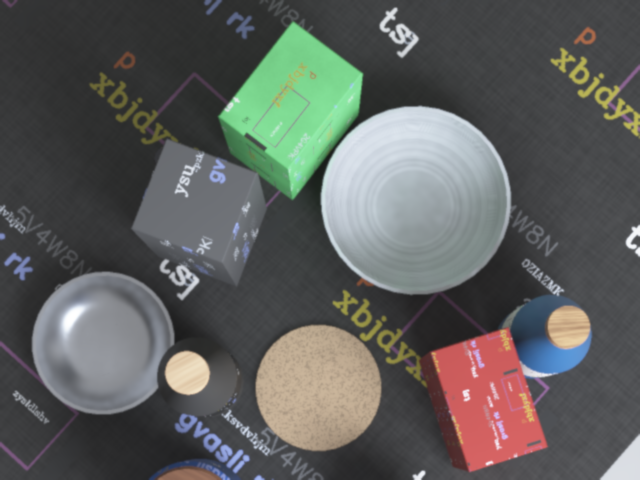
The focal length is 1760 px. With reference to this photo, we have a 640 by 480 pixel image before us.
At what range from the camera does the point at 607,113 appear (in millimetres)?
1503

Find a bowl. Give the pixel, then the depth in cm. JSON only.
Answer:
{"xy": [101, 342], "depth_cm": 147.9}

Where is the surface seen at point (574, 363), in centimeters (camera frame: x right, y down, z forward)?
(19.3, 9.4, 133.6)

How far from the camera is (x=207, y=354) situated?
131.3cm

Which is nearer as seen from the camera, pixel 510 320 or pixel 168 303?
pixel 510 320

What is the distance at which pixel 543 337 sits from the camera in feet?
4.221

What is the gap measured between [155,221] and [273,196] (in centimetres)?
23.2

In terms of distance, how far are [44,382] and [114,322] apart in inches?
3.08

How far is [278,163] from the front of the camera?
1.328 metres

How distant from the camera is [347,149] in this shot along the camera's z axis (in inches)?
57.63

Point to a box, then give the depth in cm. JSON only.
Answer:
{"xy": [292, 110], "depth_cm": 132.3}

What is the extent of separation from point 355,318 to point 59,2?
1.221 feet

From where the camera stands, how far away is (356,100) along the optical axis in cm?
141.5

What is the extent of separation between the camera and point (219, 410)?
137.2 centimetres

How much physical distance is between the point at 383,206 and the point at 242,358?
0.574ft

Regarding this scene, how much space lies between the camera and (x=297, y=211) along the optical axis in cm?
149.5

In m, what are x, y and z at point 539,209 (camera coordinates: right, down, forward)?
(0.186, -0.026, 1.494)
